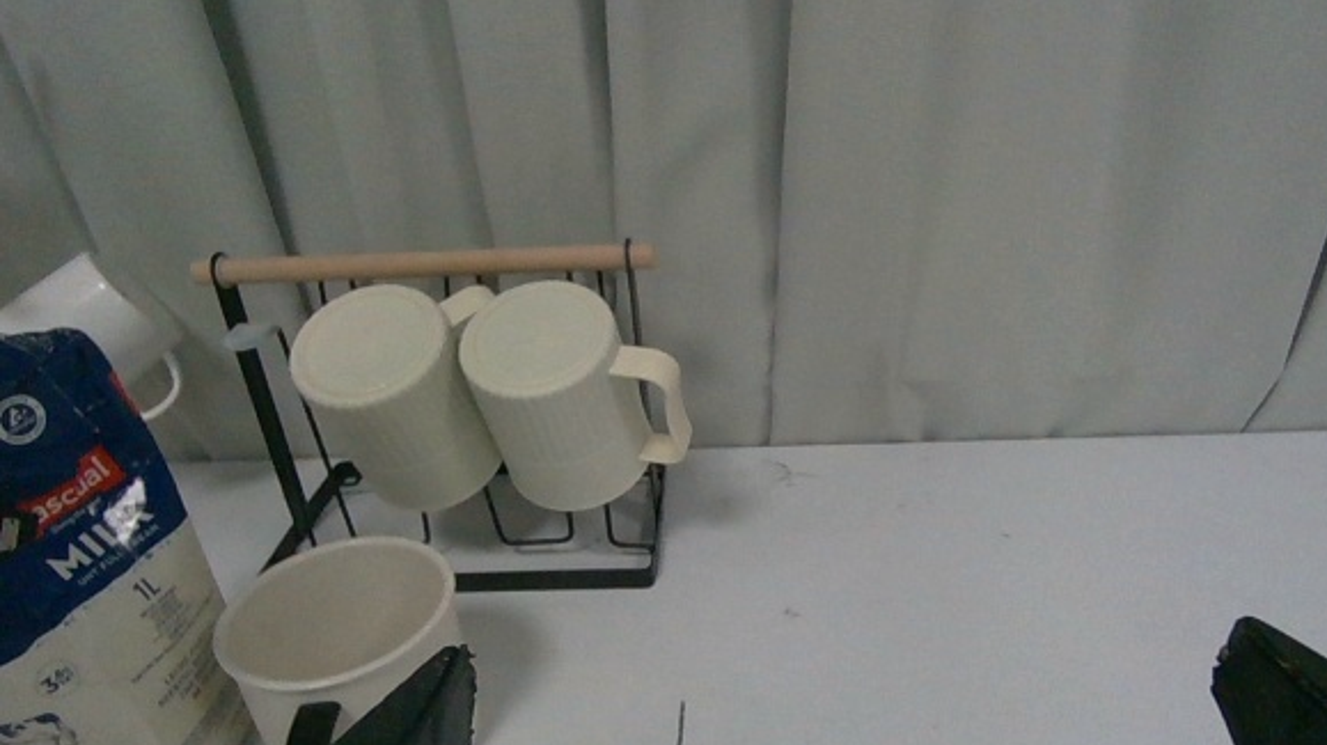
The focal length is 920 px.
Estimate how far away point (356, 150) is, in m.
0.492
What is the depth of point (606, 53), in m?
0.472
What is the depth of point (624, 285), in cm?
50.3
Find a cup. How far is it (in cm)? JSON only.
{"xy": [553, 372], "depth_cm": 41.8}
